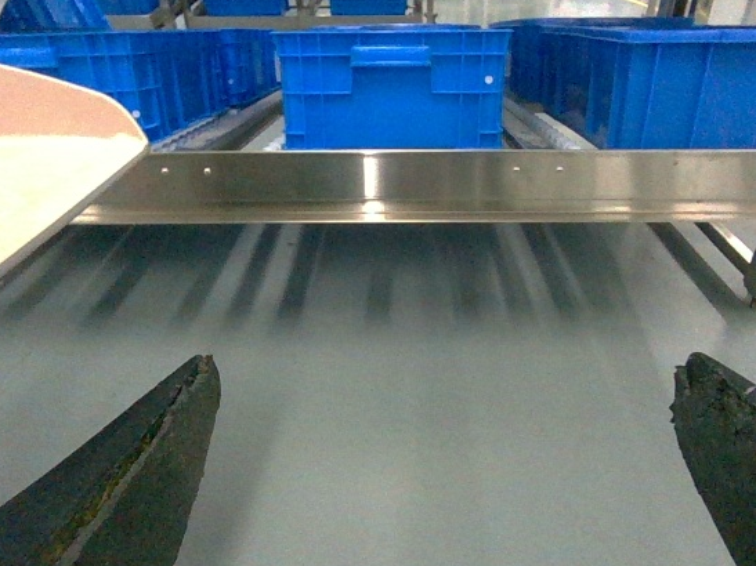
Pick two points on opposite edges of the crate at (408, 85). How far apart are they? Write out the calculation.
Physical size: about 29.5 cm
Edge pixels: (282, 87), (504, 85)
Size in pixels = sqrt((504 - 282)^2 + (87 - 85)^2) = 222 px
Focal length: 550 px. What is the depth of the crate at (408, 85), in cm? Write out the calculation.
Depth = focal length * physical size / size in pixels = 550 * 29.5 / 222 = 73.1 cm
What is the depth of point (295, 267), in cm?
116.3
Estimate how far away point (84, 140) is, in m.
0.338
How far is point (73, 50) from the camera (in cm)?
76.0
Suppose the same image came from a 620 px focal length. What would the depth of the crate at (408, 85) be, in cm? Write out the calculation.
Depth = focal length * physical size / size in pixels = 620 * 29.5 / 222 = 82.4 cm
